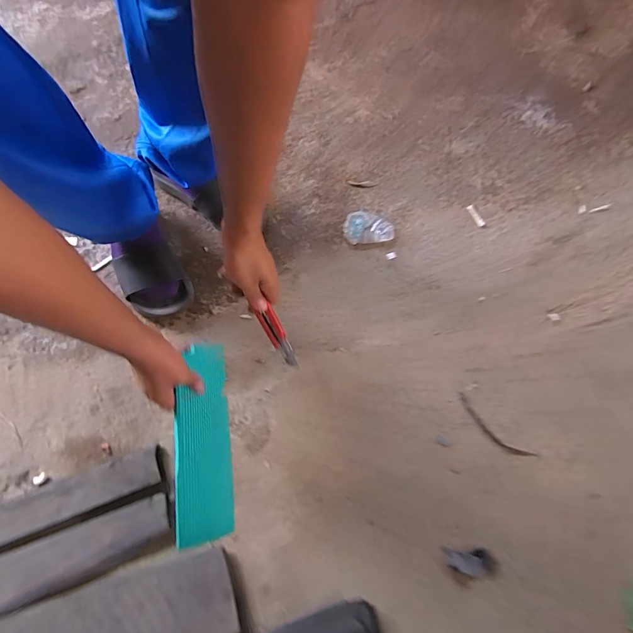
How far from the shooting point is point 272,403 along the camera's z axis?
2.279 ft

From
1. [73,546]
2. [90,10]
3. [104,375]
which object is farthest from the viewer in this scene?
[90,10]

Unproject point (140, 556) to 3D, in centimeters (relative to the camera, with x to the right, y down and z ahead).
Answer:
(-27.3, 37.1, 59.5)

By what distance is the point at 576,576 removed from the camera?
594mm

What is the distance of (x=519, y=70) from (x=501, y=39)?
98 millimetres

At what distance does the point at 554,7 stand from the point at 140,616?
61.77 inches

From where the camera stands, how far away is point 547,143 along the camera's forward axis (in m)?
0.887

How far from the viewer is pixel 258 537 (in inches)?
24.52

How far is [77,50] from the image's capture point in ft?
2.928

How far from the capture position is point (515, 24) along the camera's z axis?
0.978 m

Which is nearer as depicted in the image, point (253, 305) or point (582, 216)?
point (253, 305)

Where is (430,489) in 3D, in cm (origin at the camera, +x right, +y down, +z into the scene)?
(18.9, 28.8, 64.2)

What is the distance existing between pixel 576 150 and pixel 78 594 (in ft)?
4.173

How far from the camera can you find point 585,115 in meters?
0.923

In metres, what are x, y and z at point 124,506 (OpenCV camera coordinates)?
(-0.305, 0.301, 0.611)

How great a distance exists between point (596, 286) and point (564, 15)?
2.380 feet

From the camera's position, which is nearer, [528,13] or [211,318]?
[211,318]

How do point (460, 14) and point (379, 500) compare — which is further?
point (460, 14)

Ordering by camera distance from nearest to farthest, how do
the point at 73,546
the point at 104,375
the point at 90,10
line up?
1. the point at 73,546
2. the point at 104,375
3. the point at 90,10

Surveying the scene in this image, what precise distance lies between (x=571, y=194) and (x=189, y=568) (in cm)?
103.2

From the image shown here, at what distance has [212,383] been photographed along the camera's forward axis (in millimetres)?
584

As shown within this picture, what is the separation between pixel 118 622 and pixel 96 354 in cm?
42.2

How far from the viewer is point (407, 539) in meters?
0.614
